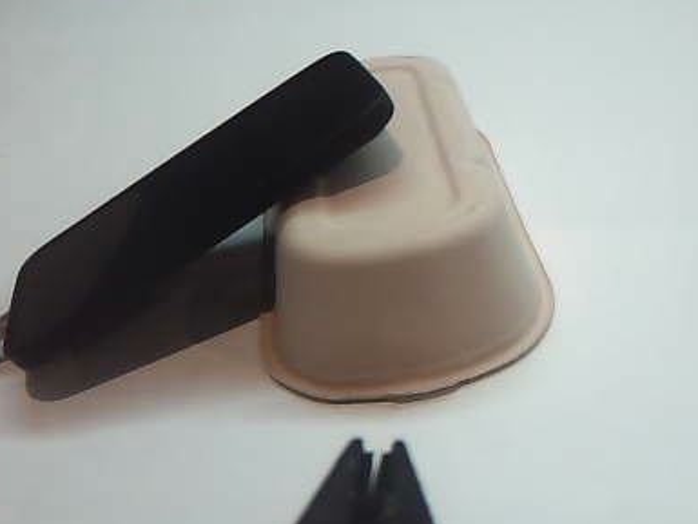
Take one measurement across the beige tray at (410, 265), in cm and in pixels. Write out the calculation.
Actual size ≈ 9.3 cm
Edges: (274, 286), (506, 183)
Apparent size = sqrt((506 - 274)^2 + (286 - 183)^2) = 254 px
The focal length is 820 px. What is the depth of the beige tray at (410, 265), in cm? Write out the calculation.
Depth = focal length * actual size / apparent size = 820 * 9.3 / 254 = 30.0 cm
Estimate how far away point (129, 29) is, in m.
0.60
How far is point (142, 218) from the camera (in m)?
0.32
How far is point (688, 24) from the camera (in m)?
0.52
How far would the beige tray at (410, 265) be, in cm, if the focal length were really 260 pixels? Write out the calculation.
Depth = focal length * actual size / apparent size = 260 * 9.3 / 254 = 9.5 cm
